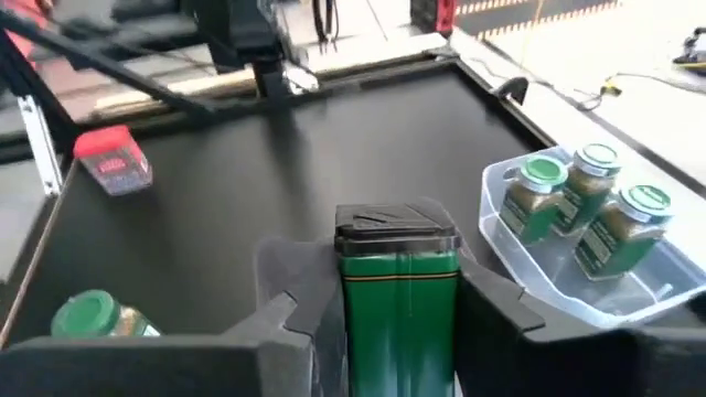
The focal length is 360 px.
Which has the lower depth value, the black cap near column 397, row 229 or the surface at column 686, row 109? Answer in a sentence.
Comparing the black cap near column 397, row 229 with the surface at column 686, row 109, the nearer to the camera is the black cap near column 397, row 229.
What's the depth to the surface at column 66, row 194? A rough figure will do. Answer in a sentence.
Measured from the camera, the surface at column 66, row 194 is 22 inches away.
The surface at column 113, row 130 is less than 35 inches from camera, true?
yes
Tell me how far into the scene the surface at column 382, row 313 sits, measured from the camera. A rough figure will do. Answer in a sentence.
The surface at column 382, row 313 has a depth from the camera of 3 inches.
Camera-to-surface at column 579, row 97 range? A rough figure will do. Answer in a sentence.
The depth of the surface at column 579, row 97 is 88 inches.
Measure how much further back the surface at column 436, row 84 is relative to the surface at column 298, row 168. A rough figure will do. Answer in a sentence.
The distance from the camera to the surface at column 436, row 84 exceeds that to the surface at column 298, row 168 by 6 inches.
